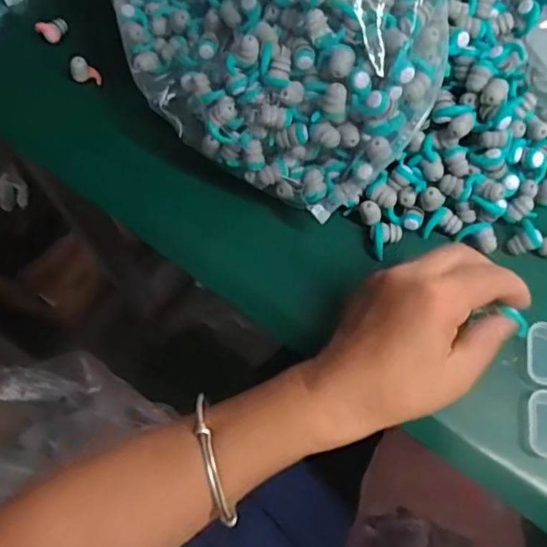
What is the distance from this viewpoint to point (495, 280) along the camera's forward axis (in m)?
0.297

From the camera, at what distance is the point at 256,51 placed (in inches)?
12.95

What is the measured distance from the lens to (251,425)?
11.37 inches

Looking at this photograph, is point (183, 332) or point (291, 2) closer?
point (291, 2)

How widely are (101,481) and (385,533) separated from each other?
25.11 inches

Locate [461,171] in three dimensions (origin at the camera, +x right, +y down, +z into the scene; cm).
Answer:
(11.6, -6.4, 36.2)

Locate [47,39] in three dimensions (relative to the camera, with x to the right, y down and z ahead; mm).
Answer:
(-172, -177, 429)

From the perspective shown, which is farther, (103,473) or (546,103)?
(546,103)

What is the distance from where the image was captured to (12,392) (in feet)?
2.323

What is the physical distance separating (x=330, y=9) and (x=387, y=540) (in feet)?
2.378

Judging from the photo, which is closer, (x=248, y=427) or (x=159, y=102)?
(x=248, y=427)

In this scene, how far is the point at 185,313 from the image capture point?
109.4 centimetres

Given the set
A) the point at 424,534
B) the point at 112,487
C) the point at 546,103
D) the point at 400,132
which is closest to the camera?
the point at 112,487

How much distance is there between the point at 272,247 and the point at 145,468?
15.4 cm

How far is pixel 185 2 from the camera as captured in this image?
1.261ft

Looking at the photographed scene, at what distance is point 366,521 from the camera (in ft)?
2.673

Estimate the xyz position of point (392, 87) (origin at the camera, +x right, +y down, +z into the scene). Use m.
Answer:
(0.066, -0.104, 0.324)

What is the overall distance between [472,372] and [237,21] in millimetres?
246

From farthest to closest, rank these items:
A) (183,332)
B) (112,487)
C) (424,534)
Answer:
(183,332) > (424,534) > (112,487)

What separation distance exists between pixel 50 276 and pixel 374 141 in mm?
708

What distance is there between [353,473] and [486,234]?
0.242m

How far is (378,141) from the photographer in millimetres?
333

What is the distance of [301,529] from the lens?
45.8cm
